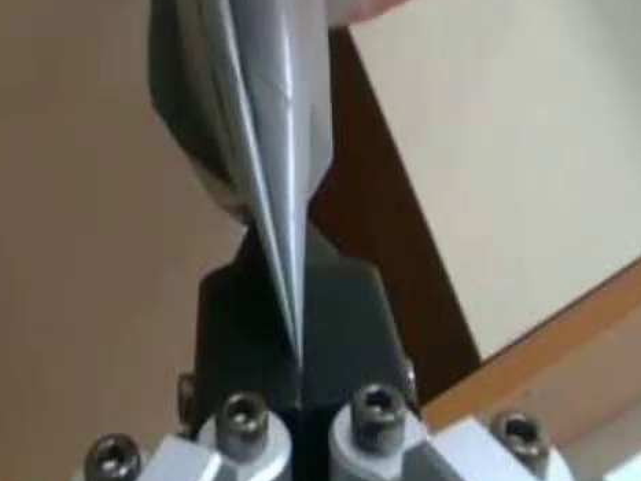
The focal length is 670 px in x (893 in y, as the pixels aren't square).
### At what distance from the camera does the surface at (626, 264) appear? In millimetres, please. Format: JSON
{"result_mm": 302}

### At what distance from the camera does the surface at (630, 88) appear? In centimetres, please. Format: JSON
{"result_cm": 30.6}

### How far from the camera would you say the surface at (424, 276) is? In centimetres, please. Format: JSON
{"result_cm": 35.8}

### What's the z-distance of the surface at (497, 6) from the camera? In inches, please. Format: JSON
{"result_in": 13.4}

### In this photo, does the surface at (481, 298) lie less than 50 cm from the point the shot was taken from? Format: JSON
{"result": true}

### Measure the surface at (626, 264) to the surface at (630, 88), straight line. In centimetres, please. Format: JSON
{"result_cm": 5.7}

